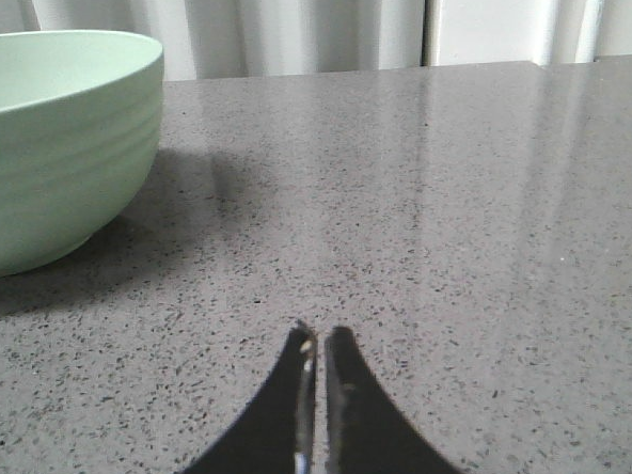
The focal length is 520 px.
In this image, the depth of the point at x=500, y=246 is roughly 0.272 m.
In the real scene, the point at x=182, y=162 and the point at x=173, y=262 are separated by 0.136 m, point to point.
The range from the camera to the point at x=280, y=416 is 0.080 m.
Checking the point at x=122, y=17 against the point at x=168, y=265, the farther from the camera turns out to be the point at x=122, y=17.
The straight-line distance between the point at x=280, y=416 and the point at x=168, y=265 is 0.202 m.
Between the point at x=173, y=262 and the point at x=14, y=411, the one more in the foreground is the point at x=14, y=411.
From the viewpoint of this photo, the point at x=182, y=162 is 0.386 m away.
